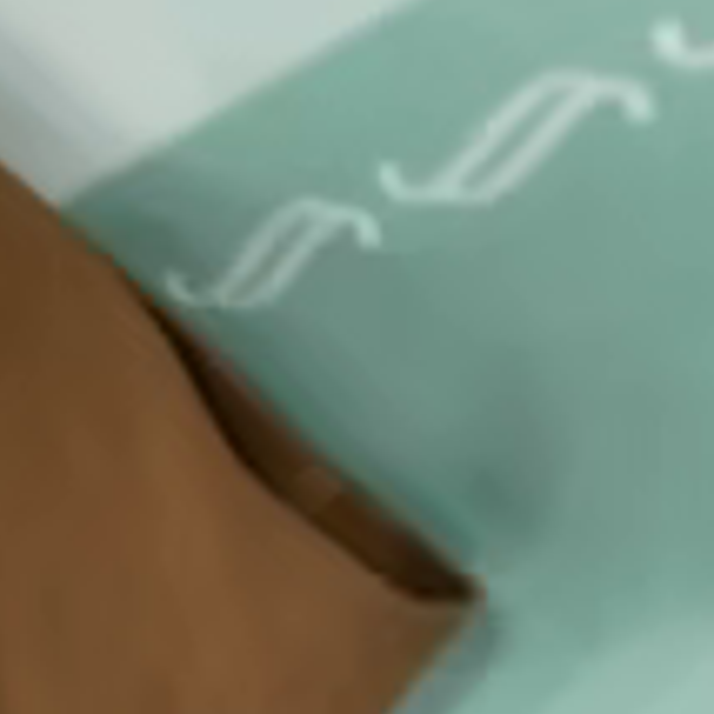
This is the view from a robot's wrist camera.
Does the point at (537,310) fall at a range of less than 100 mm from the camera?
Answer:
No
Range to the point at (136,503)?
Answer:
224 mm
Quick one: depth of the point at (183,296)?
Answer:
217 mm
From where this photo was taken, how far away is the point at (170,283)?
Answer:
217 mm
